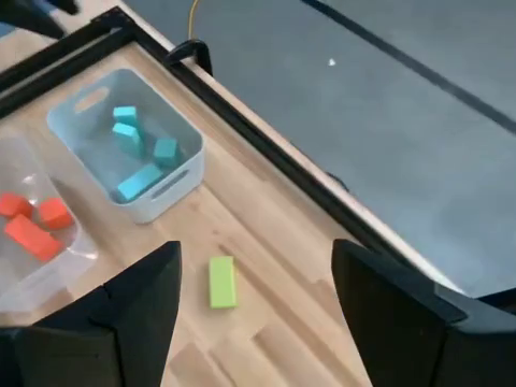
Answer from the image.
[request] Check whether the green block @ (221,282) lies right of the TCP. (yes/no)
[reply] No.
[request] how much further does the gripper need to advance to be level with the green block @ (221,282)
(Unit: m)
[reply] Approximately 0.264 meters.
